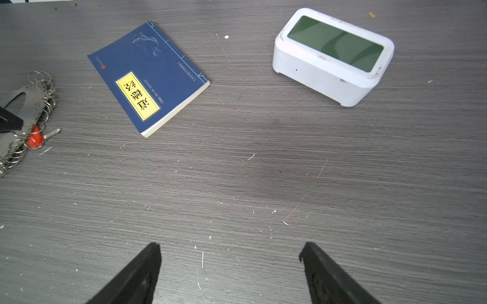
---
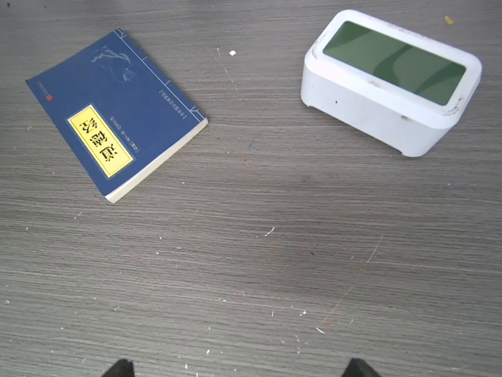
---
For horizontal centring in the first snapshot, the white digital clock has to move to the left.
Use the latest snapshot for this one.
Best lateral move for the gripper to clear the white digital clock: left.
